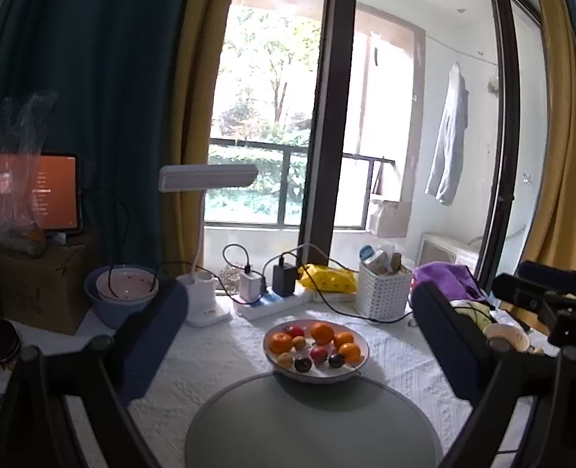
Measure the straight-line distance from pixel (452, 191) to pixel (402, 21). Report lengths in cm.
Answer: 98.0
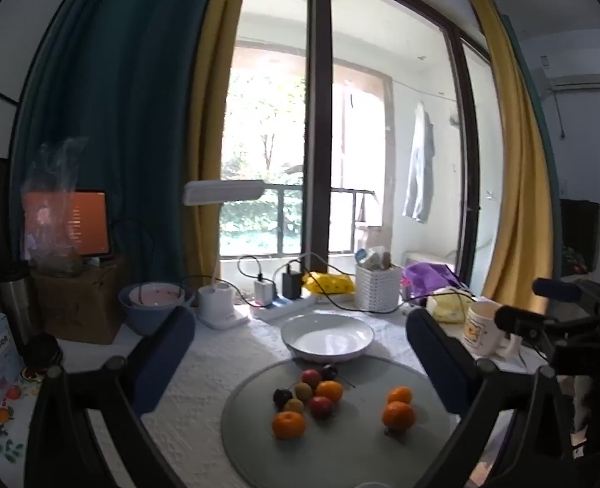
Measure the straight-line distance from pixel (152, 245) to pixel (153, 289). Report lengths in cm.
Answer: 11.7
